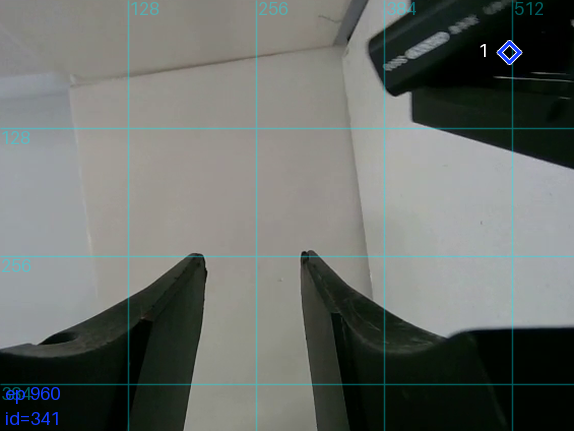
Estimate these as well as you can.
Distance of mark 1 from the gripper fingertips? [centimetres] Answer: 10.7
